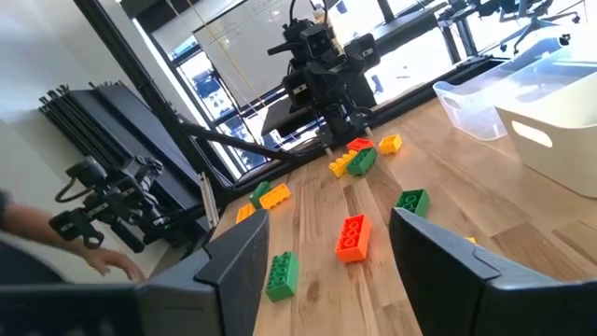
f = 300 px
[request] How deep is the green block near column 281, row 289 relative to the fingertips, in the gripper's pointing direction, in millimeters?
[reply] 200 mm.
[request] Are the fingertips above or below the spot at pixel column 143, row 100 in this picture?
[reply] In the picture, the fingertips are below the spot at pixel column 143, row 100.
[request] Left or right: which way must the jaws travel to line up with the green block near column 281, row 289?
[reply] I'd say left.
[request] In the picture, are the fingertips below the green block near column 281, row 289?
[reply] No.
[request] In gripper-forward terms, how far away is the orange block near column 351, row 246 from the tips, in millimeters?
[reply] 212 mm along the approach axis.
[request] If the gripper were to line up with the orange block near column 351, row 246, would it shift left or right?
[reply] Going by the photo, right.
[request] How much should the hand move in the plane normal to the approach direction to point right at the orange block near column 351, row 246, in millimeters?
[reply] Shift 45 mm to the right and 160 mm down.
